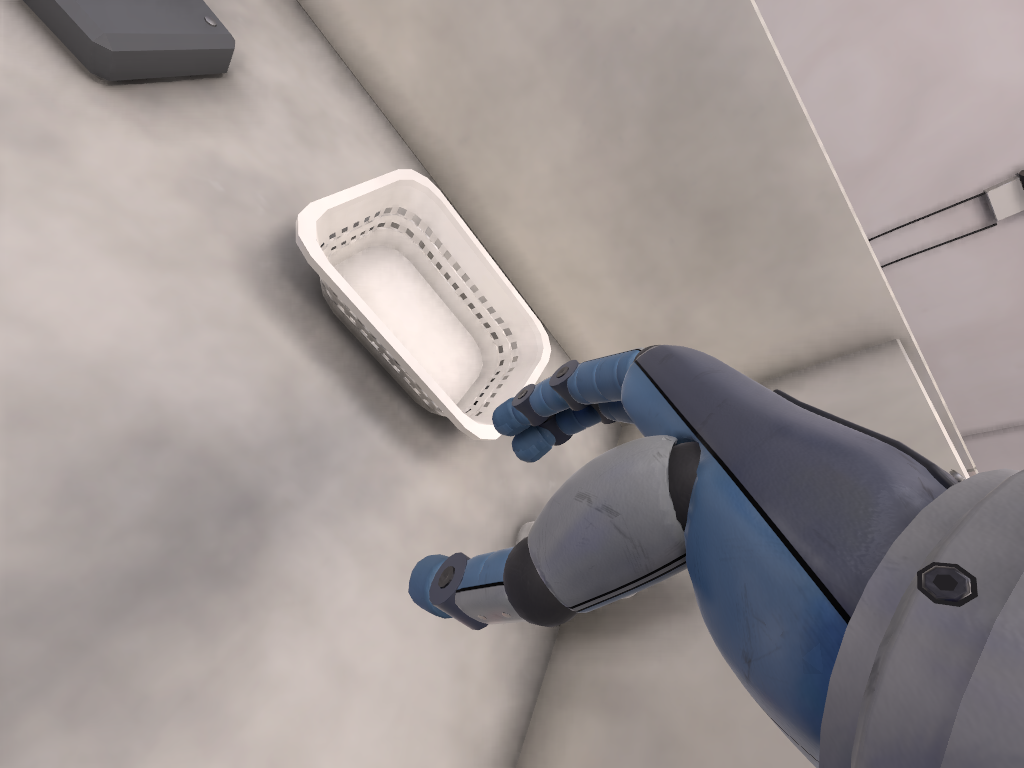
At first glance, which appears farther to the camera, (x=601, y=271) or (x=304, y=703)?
(x=601, y=271)

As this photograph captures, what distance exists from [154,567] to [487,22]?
0.468 m

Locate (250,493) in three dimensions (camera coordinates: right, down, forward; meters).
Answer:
(-0.157, 0.066, 0.259)

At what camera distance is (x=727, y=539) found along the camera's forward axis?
62 millimetres

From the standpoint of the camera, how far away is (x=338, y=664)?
0.854ft

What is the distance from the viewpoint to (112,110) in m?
0.278

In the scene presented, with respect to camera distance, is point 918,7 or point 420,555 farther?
point 918,7

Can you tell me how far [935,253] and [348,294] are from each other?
2.094 m

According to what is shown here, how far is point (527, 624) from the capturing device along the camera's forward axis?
1.206 feet

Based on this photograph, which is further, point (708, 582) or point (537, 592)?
point (537, 592)

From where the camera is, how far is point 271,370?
29.2 centimetres

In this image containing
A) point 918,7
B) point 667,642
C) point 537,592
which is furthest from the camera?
point 918,7

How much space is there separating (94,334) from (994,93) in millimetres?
2123

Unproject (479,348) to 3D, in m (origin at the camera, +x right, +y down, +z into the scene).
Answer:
(-0.033, -0.036, 0.440)

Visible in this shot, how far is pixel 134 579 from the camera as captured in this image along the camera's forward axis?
8.35 inches

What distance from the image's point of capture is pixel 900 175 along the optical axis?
146.1 centimetres

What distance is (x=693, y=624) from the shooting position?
12.28 inches

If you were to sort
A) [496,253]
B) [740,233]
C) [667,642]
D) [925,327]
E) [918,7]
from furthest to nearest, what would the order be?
[925,327] → [918,7] → [496,253] → [740,233] → [667,642]

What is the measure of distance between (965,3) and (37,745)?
7.062 ft

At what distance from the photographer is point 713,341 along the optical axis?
18.42 inches

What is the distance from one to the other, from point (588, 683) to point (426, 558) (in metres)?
0.280

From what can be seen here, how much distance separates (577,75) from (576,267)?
17.4 centimetres

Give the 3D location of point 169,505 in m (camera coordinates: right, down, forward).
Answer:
(-0.183, 0.065, 0.231)
